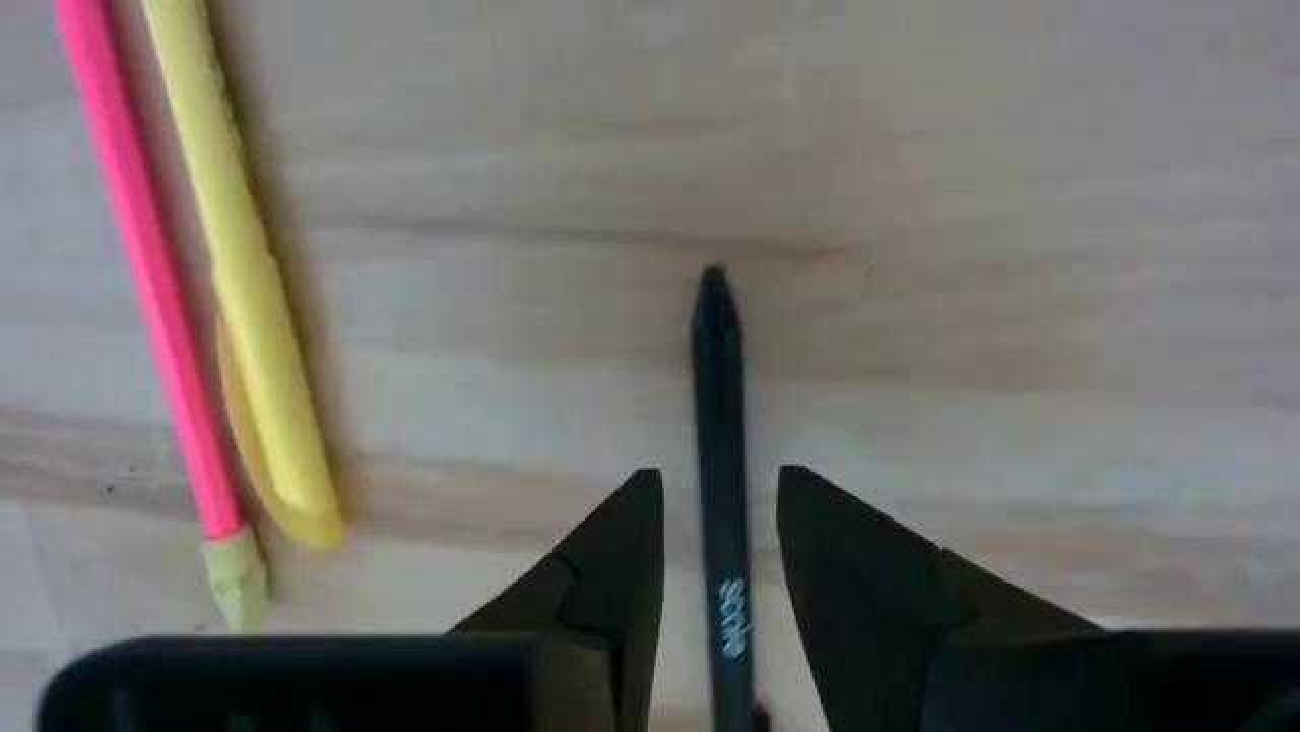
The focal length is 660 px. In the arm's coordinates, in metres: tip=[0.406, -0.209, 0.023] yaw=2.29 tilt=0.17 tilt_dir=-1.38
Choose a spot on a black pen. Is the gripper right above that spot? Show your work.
Black pen: pixel (718, 407)
Going straight down, the gripper lands at: (725, 430)
Gap right in the image: about -0.001 m
Gap up in the image: about 0.005 m
Image right, in the arm's axes = (cos(yaw), sin(yaw)) = (cos(2.29), sin(2.29)) = (-0.659, 0.752)
Image up, in the arm's axes = (-sin(yaw), cos(yaw)) = (-0.752, -0.659)
Move = gap right * image right + gap up * image up = -0.001 * (-0.659, 0.752) + 0.005 * (-0.752, -0.659) = (-0.003, -0.004) m
New position = tip + move = (0.406, -0.209) + (-0.003, -0.004) = (0.403, -0.213) m
Length of the move = sqrt((-0.003)^2 + (-0.004)^2) = 0.005 m
Lined up (within 0.02 m)? 0.005 < 0.02, so yes
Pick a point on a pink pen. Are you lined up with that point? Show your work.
Pink pen: pixel (145, 267)
Going straight down, the gripper lands at: (725, 430)
Gap right in the image: about -0.128 m
Gap up in the image: about 0.033 m
Image right, in the arm's axes = (cos(yaw), sin(yaw)) = (cos(2.29), sin(2.29)) = (-0.659, 0.752)
Image up, in the arm's axes = (-sin(yaw), cos(yaw)) = (-0.752, -0.659)
Move = gap right * image right + gap up * image up = -0.128 * (-0.659, 0.752) + 0.033 * (-0.752, -0.659) = (0.060, -0.118) m
New position = tip + move = (0.406, -0.209) + (0.060, -0.118) = (0.466, -0.327) m
Length of the move = sqrt(0.060^2 + (-0.118)^2) = 0.132 m
Lined up (within 0.02 m)? 0.132 >= 0.02, so no
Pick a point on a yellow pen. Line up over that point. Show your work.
Yellow pen: pixel (232, 287)
Going straight down, the gripper lands at: (725, 430)
Gap right in the image: about -0.105 m
Gap up in the image: about 0.028 m
Image right, in the arm's axes = (cos(yaw), sin(yaw)) = (cos(2.29), sin(2.29)) = (-0.659, 0.752)
Image up, in the arm's axes = (-sin(yaw), cos(yaw)) = (-0.752, -0.659)
Move = gap right * image right + gap up * image up = -0.105 * (-0.659, 0.752) + 0.028 * (-0.752, -0.659) = (0.048, -0.097) m
New position = tip + move = (0.406, -0.209) + (0.048, -0.097) = (0.454, -0.306) m
Length of the move = sqrt(0.048^2 + (-0.097)^2) = 0.108 m
Lined up before the move (within 0.02 m)? 0.108 >= 0.02, so no
